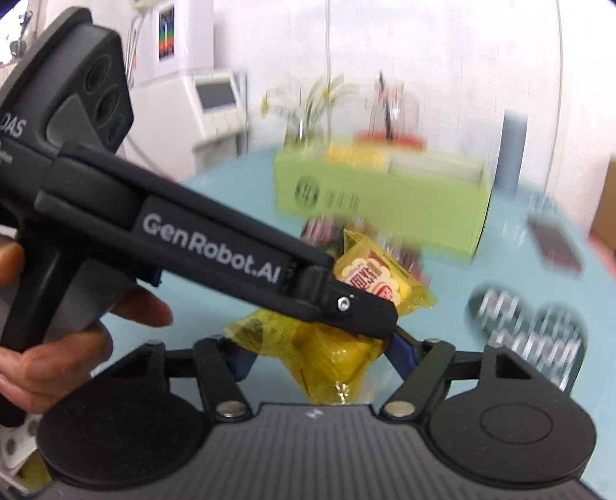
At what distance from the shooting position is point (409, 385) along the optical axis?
0.218 ft

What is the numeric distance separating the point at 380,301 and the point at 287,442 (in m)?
0.061

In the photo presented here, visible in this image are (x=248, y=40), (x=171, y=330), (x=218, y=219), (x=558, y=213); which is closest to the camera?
(x=218, y=219)

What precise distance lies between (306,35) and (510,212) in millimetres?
730

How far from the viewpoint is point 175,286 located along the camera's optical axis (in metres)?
0.279

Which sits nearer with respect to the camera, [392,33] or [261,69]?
[392,33]

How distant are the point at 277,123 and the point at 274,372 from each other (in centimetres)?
84.3

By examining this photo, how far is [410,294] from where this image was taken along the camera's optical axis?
0.445ft

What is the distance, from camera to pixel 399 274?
136mm

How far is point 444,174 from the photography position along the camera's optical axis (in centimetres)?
41.6

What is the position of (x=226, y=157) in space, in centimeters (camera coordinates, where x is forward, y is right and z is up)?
(88.9, -30.7, 33.4)

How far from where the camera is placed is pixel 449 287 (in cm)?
27.4

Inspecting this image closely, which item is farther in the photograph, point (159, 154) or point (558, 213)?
point (159, 154)

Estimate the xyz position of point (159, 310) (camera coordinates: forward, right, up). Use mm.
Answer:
(108, -68, -23)

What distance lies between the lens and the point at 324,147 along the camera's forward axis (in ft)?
1.551

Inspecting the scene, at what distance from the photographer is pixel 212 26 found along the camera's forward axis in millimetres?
647

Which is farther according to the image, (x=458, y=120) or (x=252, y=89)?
(x=252, y=89)

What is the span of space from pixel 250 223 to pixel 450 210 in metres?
0.285

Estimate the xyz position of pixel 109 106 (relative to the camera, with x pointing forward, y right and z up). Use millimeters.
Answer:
(94, -98, 71)

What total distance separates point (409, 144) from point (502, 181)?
0.848 ft

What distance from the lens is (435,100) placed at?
2.102ft

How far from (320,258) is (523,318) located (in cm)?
26.6

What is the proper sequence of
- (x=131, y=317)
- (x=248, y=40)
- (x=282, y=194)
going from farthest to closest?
(x=248, y=40) → (x=282, y=194) → (x=131, y=317)
